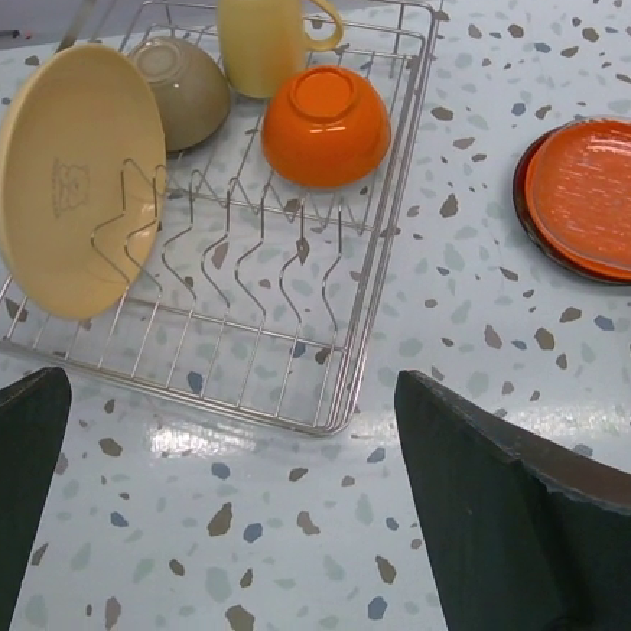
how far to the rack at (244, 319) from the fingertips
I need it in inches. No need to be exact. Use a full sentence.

The gap from the gripper tips to the rack at (244, 319) is around 13 in.

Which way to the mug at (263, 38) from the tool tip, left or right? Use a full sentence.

To line up with the mug at (263, 38), the gripper must shift right.

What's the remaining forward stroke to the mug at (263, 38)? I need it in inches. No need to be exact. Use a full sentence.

The remaining forward travel before the fingers are even with the mug at (263, 38) is 16 in.

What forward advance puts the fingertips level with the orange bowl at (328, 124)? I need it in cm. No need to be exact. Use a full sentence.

The forward distance from the fingertips along the gripper's pointing direction to the orange bowl at (328, 124) is 32 cm.

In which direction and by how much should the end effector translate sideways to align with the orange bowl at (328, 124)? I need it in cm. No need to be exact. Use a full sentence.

Relative to the jaws, the side-to-side position of the orange bowl at (328, 124) is 6 cm right.

